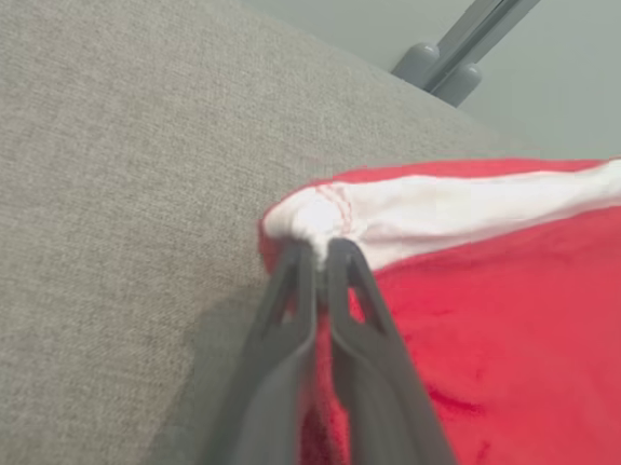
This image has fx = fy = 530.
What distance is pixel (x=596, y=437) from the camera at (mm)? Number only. 186
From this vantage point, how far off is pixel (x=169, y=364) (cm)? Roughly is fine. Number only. 14
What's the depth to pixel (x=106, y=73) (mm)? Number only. 183
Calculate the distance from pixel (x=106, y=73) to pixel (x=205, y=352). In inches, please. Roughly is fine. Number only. 4
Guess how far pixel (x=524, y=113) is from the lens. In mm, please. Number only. 723
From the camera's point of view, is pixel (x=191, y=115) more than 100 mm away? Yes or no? yes
